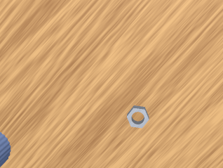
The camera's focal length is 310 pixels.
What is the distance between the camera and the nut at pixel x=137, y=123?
Looks like 20.9 centimetres.
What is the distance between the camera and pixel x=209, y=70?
Looks like 20.2 centimetres.
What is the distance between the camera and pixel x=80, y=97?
Looks like 21.5 centimetres.
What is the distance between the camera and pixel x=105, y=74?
Looks like 21.0 centimetres.
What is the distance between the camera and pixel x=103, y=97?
Looks like 21.3 centimetres.
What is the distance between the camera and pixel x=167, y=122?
Looks like 21.1 centimetres.
